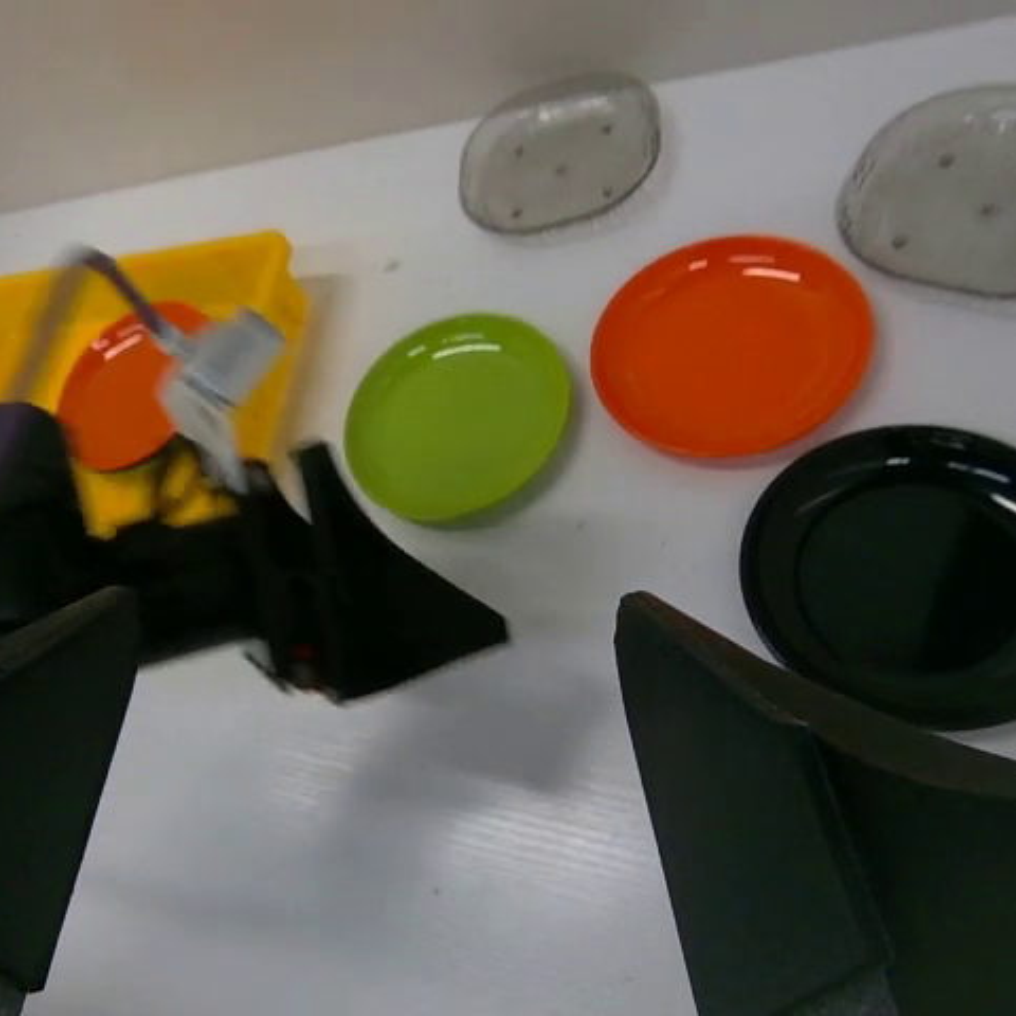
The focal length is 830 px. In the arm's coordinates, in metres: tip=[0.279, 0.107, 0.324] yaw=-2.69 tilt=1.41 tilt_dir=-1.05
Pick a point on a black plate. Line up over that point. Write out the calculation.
Black plate: at (902, 551)
Spot straight below the gripper: (661, 840)
Offset right in the image ≈ 0.132 m
Offset up in the image ≈ 0.121 m
Image right, in the arm's axes = (cos(yaw), sin(yaw)) = (cos(-2.69), sin(-2.69)) = (-0.900, -0.436)
Image up, in the arm's axes = (-sin(yaw), cos(yaw)) = (0.436, -0.900)
Move = offset right × image right + offset up × image up = 0.132 × (-0.900, -0.436) + 0.121 × (0.436, -0.900) = (-0.066, -0.166) m
New position = tip + move = (0.279, 0.107) + (-0.066, -0.166) = (0.213, -0.059) m
Length of the move = √((-0.066)² + (-0.166)²) = 0.179 m
Lined up before the move (within 0.02 m)? 0.179 ≥ 0.02, so no
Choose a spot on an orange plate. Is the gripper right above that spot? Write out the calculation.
Orange plate: at (733, 343)
Spot straight below the gripper: (661, 840)
Offset right in the image ≈ 0.082 m
Offset up in the image ≈ 0.265 m
Image right, in the arm's axes = (cos(yaw), sin(yaw)) = (cos(-2.69), sin(-2.69)) = (-0.900, -0.436)
Image up, in the arm's axes = (-sin(yaw), cos(yaw)) = (0.436, -0.900)
Move = offset right × image right + offset up × image up = 0.082 × (-0.900, -0.436) + 0.265 × (0.436, -0.900) = (0.042, -0.274) m
New position = tip + move = (0.279, 0.107) + (0.042, -0.274) = (0.321, -0.167) m
Length of the move = √(0.042² + (-0.274)²) = 0.277 m
Lined up (within 0.02 m)? 0.277 ≥ 0.02, so no
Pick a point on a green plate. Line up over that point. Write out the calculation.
Green plate: at (456, 422)
Spot straight below the gripper: (661, 840)
Offset right in the image ≈ -0.091 m
Offset up in the image ≈ 0.255 m
Image right, in the arm's axes = (cos(yaw), sin(yaw)) = (cos(-2.69), sin(-2.69)) = (-0.900, -0.436)
Image up, in the arm's axes = (-sin(yaw), cos(yaw)) = (0.436, -0.900)
Move = offset right × image right + offset up × image up = -0.091 × (-0.900, -0.436) + 0.255 × (0.436, -0.900) = (0.193, -0.190) m
New position = tip + move = (0.279, 0.107) + (0.193, -0.190) = (0.472, -0.083) m
Length of the move = √(0.193² + (-0.190)²) = 0.271 m
Lined up before the move (within 0.02 m)? 0.271 ≥ 0.02, so no
